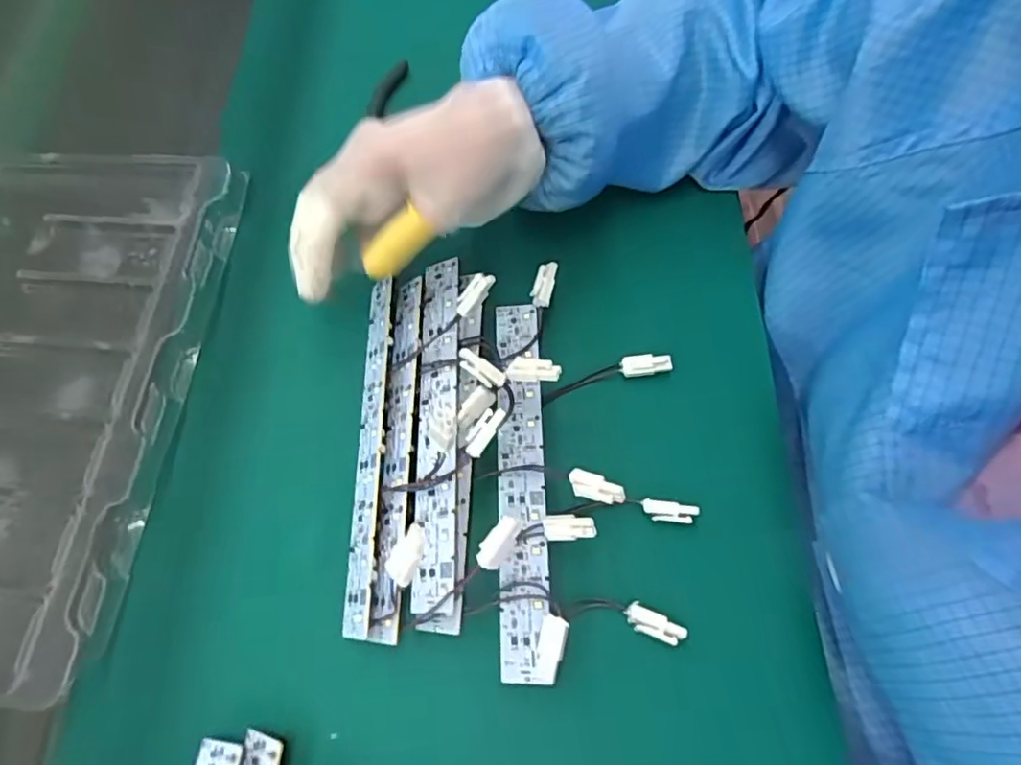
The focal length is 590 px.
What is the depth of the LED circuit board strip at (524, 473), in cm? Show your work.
Edges: (519, 303), (524, 686)
Actual size ≈ 20.2 cm
Size in pixels = √((524 - 519)² + (686 - 303)²) = 383 px
Depth = focal length · actual size / size in pixels = 590 · 20.2 / 383 = 31.1 cm
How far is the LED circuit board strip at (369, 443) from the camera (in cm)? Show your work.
Edges: (385, 285), (355, 640)
Actual size ≈ 19.4 cm
Size in pixels = √((385 - 355)² + (640 - 285)²) = 356 px
Depth = focal length · actual size / size in pixels = 590 · 19.4 / 356 = 32.2 cm
